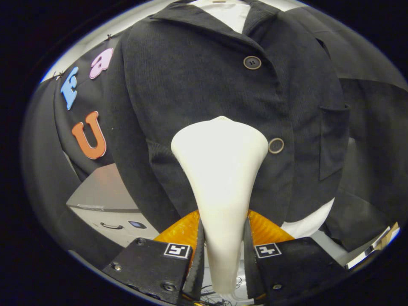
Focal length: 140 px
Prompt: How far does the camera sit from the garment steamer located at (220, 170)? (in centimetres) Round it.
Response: 11 centimetres

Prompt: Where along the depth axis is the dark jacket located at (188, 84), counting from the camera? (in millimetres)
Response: 131 millimetres

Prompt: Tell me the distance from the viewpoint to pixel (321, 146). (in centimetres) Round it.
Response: 15 centimetres

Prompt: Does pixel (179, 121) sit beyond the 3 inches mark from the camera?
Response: Yep

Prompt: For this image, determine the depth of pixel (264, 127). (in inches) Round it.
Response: 6 inches

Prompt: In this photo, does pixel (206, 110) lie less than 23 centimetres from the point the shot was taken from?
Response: Yep

